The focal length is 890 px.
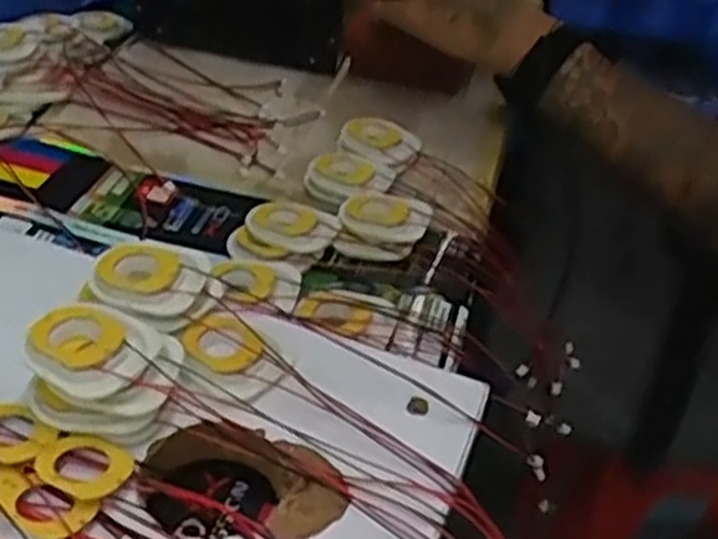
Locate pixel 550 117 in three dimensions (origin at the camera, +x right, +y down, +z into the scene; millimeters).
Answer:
(146, -116, 673)

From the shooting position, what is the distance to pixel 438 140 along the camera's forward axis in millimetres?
744

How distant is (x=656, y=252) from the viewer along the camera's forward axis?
2.353 ft

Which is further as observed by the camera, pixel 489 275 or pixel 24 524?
pixel 489 275

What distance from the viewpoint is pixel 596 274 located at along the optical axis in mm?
763

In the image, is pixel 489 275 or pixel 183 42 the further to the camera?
pixel 183 42

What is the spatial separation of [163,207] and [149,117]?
112 millimetres

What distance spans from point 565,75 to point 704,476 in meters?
0.414

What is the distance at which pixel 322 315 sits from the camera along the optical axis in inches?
20.10

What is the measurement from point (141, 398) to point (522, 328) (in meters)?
0.288

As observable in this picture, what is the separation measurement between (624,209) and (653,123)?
87 mm

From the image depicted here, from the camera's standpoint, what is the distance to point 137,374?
39.5cm

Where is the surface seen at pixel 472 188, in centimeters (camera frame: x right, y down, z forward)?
(8.0, -5.8, 62.9)

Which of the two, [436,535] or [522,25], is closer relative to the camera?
[436,535]

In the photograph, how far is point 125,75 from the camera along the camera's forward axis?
2.322 ft

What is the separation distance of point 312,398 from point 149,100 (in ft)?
1.178

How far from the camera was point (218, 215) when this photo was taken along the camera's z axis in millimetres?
602

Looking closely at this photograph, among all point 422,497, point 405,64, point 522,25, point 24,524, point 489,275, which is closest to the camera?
point 24,524

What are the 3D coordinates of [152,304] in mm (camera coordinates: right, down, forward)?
(-103, 17, 447)

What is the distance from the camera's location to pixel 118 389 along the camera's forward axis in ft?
1.280

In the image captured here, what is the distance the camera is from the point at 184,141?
66.2 centimetres

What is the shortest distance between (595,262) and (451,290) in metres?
0.246

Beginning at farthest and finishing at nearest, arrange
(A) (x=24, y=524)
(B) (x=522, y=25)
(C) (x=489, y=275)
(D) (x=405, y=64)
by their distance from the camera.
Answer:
(D) (x=405, y=64), (B) (x=522, y=25), (C) (x=489, y=275), (A) (x=24, y=524)
